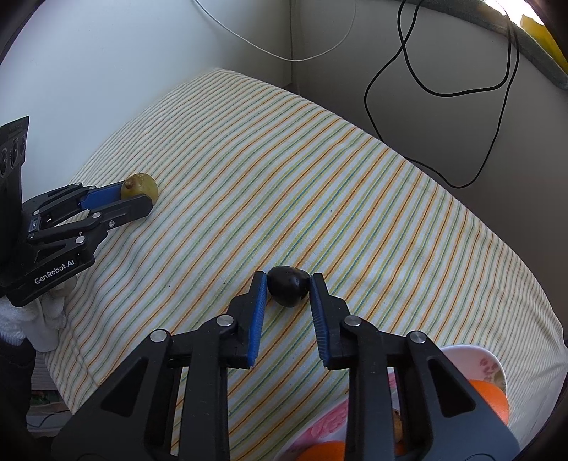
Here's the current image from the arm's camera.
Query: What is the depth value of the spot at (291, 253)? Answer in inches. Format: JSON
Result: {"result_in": 5.4}
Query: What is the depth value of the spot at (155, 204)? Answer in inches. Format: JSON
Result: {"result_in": 6.3}
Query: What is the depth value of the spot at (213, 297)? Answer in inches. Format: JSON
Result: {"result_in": 5.0}
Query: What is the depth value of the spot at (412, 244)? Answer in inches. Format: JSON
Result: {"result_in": 5.3}
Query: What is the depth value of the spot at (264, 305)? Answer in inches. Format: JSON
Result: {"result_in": 4.0}
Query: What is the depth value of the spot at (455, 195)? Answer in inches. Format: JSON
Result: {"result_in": 12.6}
